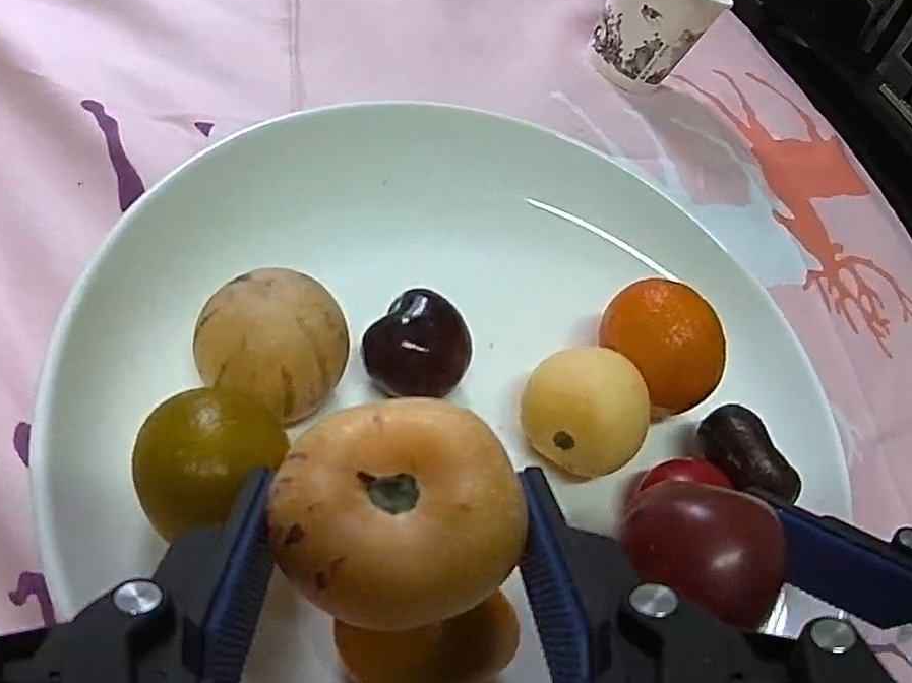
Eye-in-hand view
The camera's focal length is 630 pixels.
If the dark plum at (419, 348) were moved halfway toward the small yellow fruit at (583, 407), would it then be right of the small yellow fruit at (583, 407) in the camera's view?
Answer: no
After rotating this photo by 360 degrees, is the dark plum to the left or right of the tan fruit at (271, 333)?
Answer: right
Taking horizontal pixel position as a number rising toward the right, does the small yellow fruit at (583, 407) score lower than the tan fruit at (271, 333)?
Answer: no
